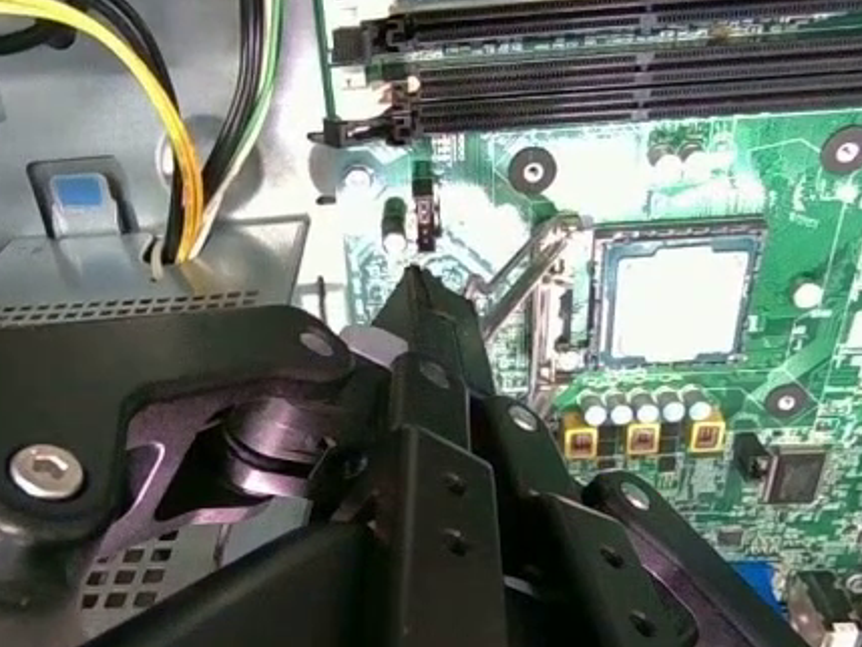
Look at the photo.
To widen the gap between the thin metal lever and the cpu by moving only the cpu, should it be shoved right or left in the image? right
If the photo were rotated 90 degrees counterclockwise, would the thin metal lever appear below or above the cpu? below
